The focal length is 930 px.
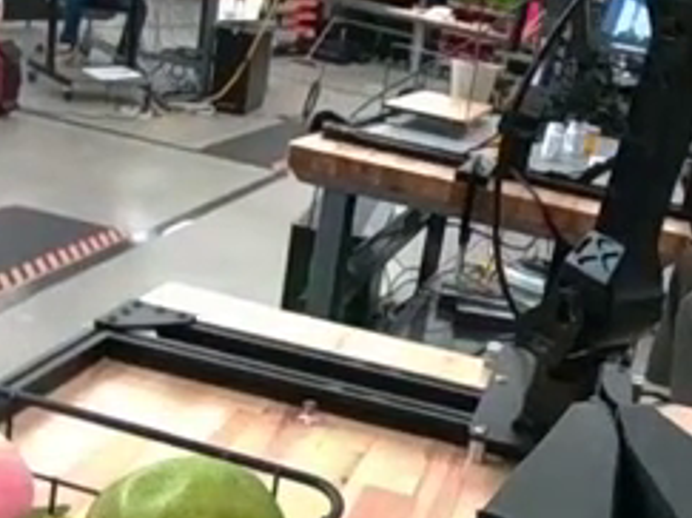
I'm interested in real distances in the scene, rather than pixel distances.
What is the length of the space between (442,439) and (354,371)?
108mm

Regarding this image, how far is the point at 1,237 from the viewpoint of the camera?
347.0cm

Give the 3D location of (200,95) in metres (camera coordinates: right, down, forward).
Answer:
(-0.822, -0.970, 5.816)

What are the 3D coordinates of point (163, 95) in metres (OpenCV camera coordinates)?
(-1.011, -0.944, 5.708)

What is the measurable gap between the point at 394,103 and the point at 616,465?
87.03 inches

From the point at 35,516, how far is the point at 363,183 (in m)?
1.365

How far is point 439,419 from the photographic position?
28.42 inches

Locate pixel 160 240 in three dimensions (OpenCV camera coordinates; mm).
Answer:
(-660, -66, 3650)

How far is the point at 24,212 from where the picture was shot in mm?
3764

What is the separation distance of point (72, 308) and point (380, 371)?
232.3 centimetres

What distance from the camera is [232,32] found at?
18.714ft

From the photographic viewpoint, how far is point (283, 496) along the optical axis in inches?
24.54

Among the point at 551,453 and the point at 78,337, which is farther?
the point at 78,337

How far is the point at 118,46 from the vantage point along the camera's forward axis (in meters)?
5.865

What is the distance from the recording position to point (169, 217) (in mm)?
3928

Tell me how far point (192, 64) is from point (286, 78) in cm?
63.0

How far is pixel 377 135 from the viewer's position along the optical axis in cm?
196.5

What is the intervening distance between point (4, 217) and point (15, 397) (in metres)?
3.164

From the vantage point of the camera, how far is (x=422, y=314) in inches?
102.60
